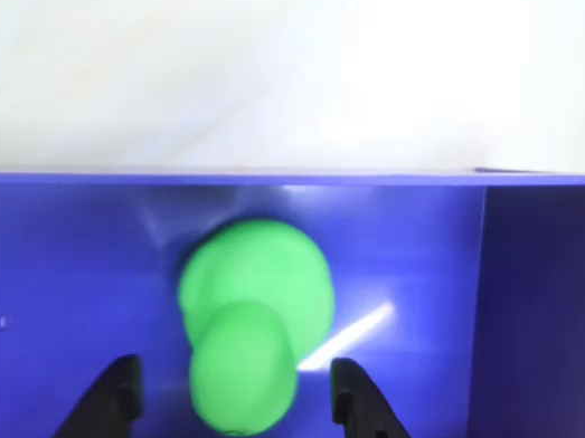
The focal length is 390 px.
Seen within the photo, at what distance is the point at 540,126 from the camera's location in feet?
0.693

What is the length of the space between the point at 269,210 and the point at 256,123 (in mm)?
42

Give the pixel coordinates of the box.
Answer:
(30,269)

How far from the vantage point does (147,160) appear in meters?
0.177

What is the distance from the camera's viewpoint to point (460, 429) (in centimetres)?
20.1

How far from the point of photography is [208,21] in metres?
0.188

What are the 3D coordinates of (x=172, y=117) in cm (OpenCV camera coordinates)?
(-5.6, -4.7, 18.1)

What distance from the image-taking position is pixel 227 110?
0.608ft

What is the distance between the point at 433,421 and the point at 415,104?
160mm

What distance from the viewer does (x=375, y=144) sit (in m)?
0.196

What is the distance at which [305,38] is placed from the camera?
19.6 centimetres

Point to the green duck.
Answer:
(253,331)

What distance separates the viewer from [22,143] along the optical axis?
0.549 ft

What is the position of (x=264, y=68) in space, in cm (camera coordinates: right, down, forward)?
(-1.4, -7.1, 19.0)

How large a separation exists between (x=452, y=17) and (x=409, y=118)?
5.6 centimetres

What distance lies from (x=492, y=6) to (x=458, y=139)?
0.233ft
